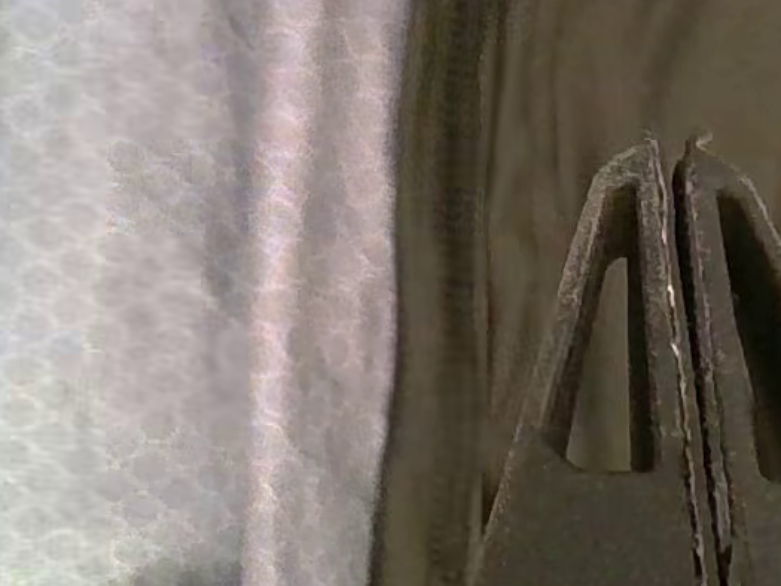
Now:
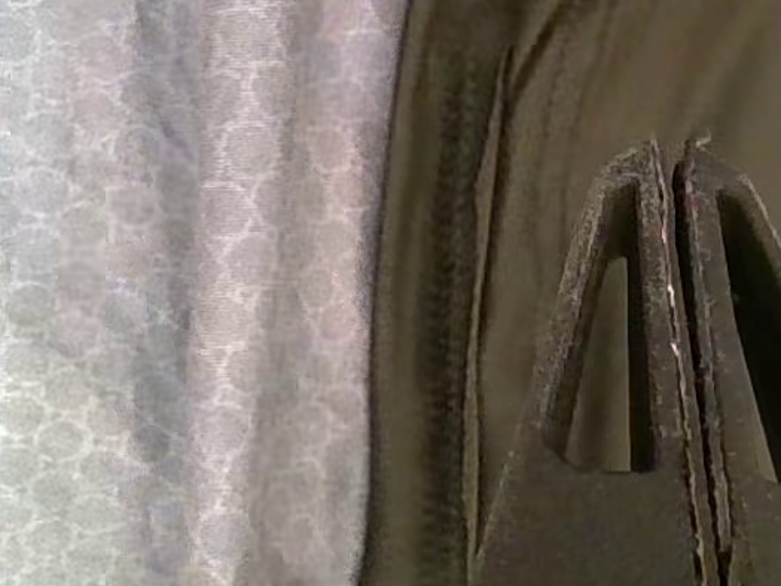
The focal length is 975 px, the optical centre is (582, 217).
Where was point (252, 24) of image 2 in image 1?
out of view
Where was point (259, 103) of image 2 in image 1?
out of view
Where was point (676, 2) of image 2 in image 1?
out of view
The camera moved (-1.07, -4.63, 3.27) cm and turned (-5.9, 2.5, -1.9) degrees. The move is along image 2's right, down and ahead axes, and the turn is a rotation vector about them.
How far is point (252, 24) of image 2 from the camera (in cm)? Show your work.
Same point in image 1: out of view, so can't triangulate
Estimated depth: about 12.6 cm
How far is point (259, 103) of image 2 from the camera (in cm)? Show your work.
Same point in image 1: out of view, so can't triangulate
Estimated depth: about 12.7 cm
